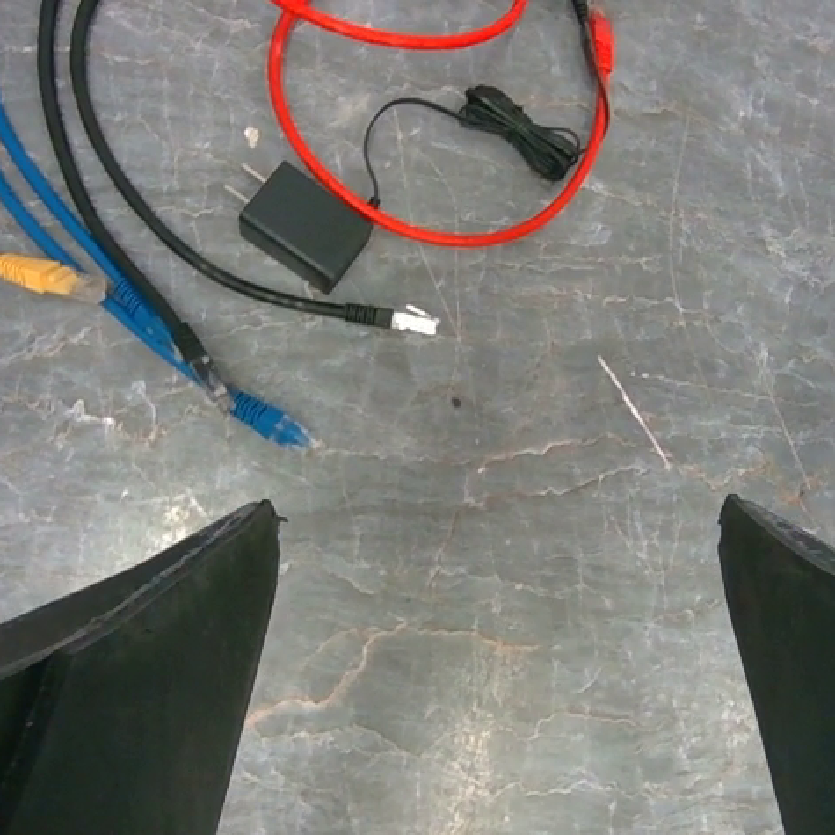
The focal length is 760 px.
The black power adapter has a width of 5.0 cm.
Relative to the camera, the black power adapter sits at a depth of 33.3 cm.
